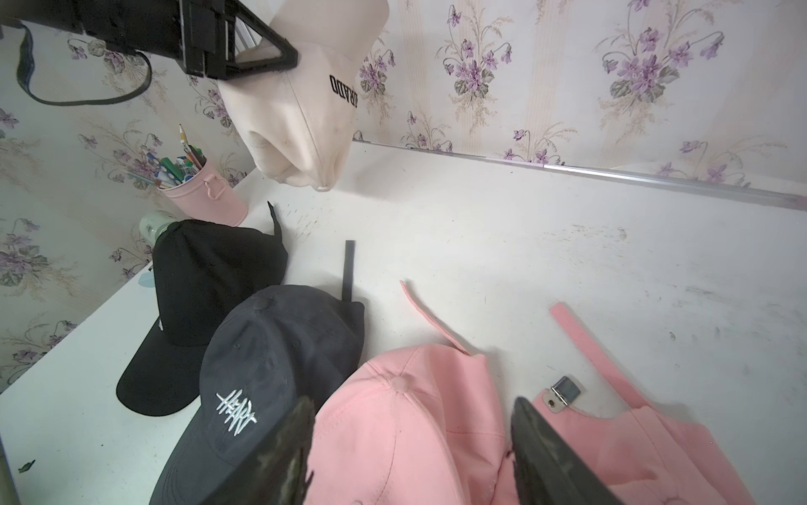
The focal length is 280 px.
Q: The thin strap @ <634, 398> left of the gripper?
A: No.
